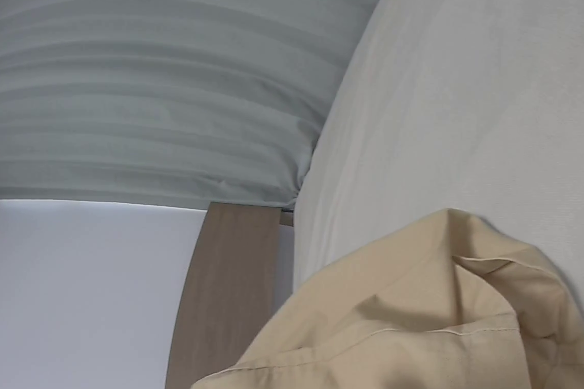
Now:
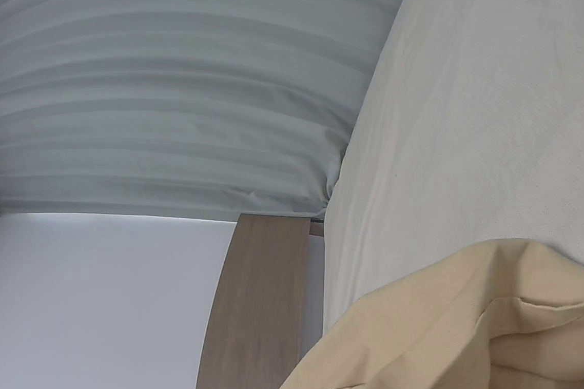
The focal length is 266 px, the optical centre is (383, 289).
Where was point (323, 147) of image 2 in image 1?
[294, 137]
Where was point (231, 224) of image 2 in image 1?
[201, 212]
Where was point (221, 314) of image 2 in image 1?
[191, 301]
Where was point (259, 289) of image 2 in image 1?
[229, 277]
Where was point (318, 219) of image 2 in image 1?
[289, 209]
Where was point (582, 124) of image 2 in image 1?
[512, 119]
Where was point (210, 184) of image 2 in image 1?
[181, 171]
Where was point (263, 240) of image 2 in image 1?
[233, 228]
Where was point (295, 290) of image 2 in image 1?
[264, 278]
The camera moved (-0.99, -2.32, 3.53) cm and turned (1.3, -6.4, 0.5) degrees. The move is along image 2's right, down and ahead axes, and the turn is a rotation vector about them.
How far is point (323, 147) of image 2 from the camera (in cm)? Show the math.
Match in image 1: (294, 137)
Lens distortion: too large to triangulate
Depth by eye: about 107.4 cm
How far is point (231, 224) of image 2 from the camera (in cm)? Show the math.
Match in image 1: (201, 212)
Lens distortion: too large to triangulate
Depth by eye: about 133.2 cm
